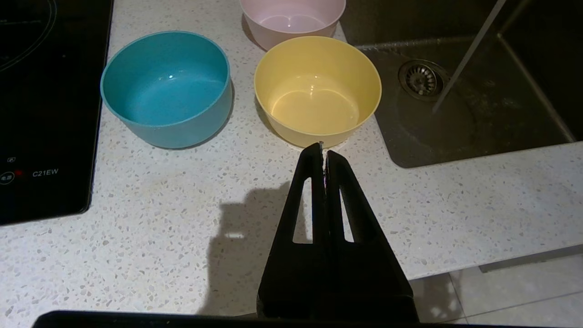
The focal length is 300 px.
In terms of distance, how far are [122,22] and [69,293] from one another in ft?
1.043

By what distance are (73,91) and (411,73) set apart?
392mm

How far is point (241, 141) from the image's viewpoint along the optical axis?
315 millimetres

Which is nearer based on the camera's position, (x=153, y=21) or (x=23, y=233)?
(x=23, y=233)

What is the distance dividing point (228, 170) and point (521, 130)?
334 millimetres

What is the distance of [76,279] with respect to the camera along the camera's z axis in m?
0.249

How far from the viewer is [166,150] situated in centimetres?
30.7

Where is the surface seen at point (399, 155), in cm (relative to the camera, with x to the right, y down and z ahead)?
(11.4, -1.5, 31.9)

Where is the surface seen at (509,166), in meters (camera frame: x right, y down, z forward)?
(0.230, -0.003, 0.315)

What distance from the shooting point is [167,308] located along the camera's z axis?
242 millimetres

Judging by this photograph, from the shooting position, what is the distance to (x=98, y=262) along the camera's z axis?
10.09 inches

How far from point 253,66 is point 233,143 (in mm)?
107

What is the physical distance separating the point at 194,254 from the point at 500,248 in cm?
27.9

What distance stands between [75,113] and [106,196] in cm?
10.1

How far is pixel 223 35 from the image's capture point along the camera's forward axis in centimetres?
37.7

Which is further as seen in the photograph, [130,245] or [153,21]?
[153,21]

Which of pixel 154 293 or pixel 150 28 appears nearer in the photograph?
pixel 154 293

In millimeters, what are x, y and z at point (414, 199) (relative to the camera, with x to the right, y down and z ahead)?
(121, 30, 296)

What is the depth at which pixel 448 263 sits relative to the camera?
268mm

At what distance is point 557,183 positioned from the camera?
30.8 cm

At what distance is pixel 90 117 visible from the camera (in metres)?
0.309
